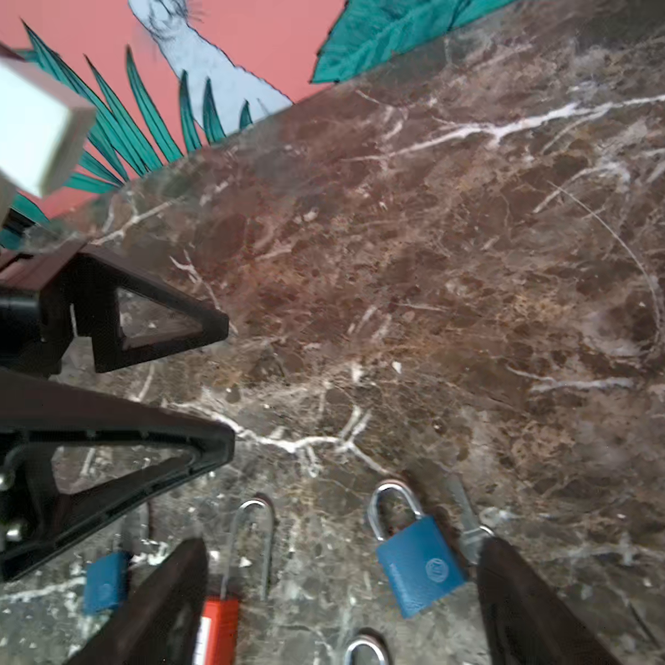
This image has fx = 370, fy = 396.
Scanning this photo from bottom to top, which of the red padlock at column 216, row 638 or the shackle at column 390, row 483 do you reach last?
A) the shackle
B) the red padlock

A) the shackle

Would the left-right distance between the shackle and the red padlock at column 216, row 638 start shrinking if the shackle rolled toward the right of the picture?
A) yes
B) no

B) no

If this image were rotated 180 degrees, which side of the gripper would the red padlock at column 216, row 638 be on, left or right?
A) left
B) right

B) right

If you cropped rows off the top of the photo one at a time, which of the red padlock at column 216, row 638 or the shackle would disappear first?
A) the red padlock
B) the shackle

B) the shackle

